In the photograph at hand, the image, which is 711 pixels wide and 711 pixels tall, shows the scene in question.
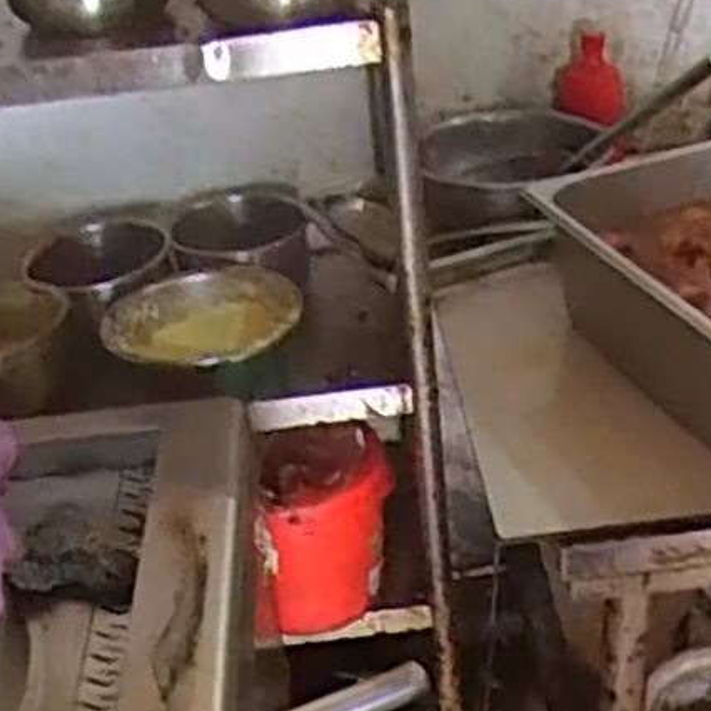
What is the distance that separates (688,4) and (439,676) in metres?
0.941

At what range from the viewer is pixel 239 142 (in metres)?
1.491

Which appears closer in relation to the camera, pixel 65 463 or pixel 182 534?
pixel 182 534

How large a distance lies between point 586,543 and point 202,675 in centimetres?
33.2

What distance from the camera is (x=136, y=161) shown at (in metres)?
1.537

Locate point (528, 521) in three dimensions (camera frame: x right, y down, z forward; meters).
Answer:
(0.146, 0.141, 0.926)

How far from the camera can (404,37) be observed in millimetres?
1037

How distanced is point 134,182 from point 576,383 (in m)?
0.768

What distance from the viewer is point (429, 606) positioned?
1.415m

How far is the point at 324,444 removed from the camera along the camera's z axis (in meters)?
1.311

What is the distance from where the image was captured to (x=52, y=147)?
1501 millimetres

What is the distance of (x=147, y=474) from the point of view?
1.039 metres

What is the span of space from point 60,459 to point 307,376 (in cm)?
51.1

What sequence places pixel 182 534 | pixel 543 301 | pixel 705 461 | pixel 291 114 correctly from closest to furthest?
pixel 182 534 → pixel 705 461 → pixel 543 301 → pixel 291 114

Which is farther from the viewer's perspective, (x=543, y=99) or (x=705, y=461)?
(x=543, y=99)

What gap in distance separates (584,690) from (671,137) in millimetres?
751

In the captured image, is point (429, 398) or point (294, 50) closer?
point (294, 50)

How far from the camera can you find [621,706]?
3.578 ft

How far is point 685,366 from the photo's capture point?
0.917m

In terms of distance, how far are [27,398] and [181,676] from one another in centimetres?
49.0

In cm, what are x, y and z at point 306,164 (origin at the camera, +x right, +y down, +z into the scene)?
(-6.7, -25.8, 150.2)

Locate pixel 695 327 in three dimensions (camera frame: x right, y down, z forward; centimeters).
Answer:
(27.3, -2.2, 88.7)

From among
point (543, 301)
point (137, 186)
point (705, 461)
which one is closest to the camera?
point (705, 461)
